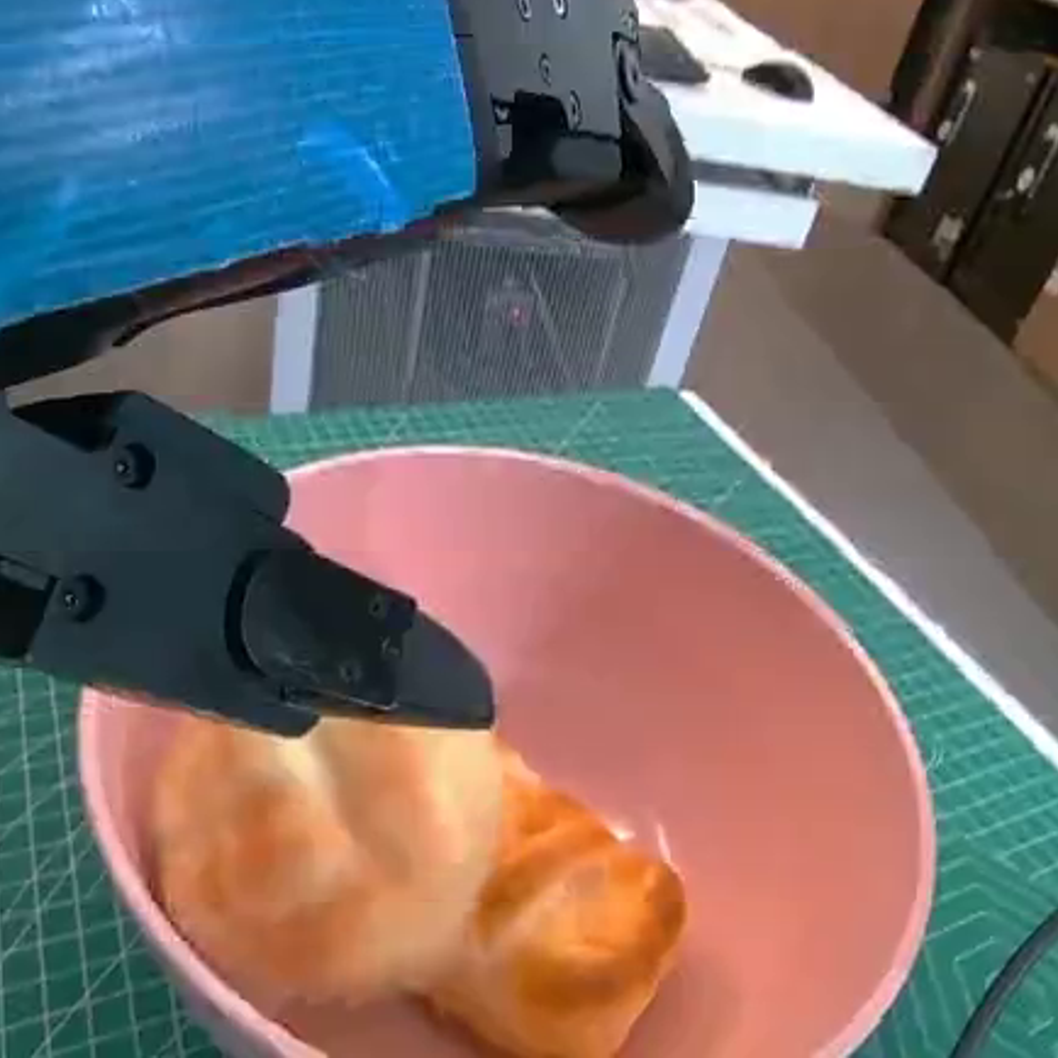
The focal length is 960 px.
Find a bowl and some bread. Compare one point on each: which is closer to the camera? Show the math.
Bowl: at (678, 681), depth ~ 29.5 cm
Bread: at (581, 912), depth ~ 20.9 cm
Comparison: 20.9 < 29.5
Answer: bread
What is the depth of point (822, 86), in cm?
112.1
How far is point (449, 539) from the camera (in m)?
0.31
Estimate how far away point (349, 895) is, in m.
0.18
